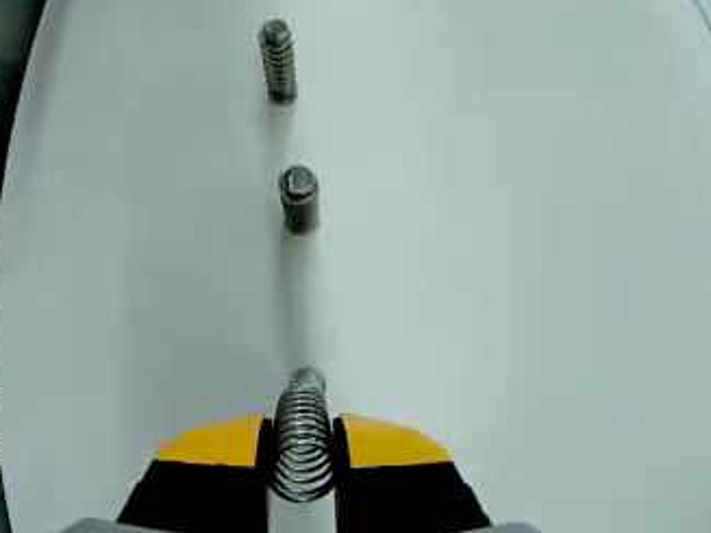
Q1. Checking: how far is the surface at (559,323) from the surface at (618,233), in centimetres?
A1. 6.8 cm

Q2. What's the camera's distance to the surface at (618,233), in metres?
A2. 0.242 m

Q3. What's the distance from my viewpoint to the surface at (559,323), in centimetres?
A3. 23.0 cm

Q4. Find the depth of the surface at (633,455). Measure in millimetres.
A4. 220 mm

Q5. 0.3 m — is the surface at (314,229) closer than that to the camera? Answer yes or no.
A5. yes

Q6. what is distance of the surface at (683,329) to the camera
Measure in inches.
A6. 9.3 in

